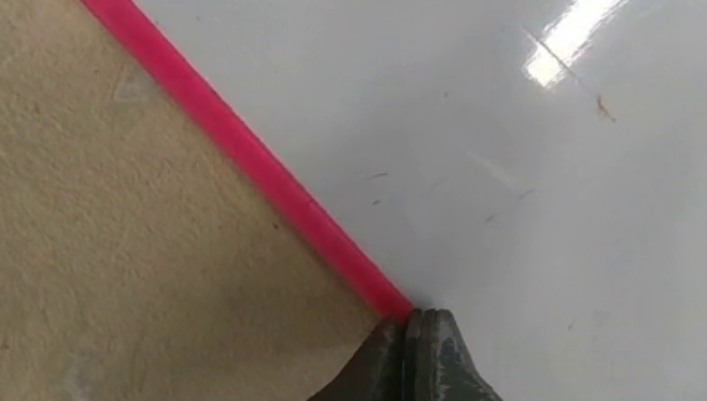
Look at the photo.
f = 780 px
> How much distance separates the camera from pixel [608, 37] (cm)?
13.6 centimetres
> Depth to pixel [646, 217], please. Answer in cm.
15.0 centimetres
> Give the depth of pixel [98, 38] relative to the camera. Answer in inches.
5.0 inches
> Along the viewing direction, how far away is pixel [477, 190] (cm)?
14.4 centimetres
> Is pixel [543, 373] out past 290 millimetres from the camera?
No
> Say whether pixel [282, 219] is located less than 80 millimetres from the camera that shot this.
No
